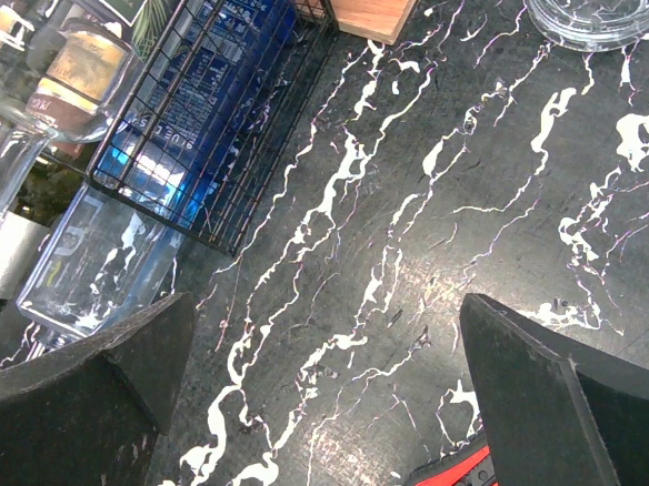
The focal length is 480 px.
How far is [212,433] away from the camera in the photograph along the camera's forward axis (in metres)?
0.329

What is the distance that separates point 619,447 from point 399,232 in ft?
0.874

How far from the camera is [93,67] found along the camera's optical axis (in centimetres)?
21.4

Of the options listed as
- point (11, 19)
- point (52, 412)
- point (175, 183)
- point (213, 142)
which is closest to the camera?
point (52, 412)

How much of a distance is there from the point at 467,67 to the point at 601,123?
0.100 metres

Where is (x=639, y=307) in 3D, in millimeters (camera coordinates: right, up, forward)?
(188, -39, 282)

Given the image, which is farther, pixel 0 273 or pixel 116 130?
pixel 0 273

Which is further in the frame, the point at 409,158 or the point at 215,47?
the point at 409,158

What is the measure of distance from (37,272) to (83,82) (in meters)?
0.136

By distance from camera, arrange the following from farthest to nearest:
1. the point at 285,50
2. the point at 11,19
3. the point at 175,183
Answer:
1. the point at 285,50
2. the point at 175,183
3. the point at 11,19

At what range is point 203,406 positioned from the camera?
13.20 inches

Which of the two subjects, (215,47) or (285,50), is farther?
(285,50)

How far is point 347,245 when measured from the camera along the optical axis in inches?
13.29

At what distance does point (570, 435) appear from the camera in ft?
0.266

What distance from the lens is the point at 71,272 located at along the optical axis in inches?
11.80

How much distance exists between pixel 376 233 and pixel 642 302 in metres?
0.168

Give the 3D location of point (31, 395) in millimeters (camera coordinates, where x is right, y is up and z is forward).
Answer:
(-43, -23, 72)

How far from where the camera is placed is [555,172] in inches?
12.36

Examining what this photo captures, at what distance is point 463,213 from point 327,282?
0.341 feet

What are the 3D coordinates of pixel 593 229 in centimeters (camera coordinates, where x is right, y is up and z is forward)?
(17.0, 0.9, 29.9)

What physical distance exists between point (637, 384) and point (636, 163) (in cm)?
28.3

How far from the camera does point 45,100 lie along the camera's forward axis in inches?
8.44

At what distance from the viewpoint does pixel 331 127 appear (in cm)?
36.3
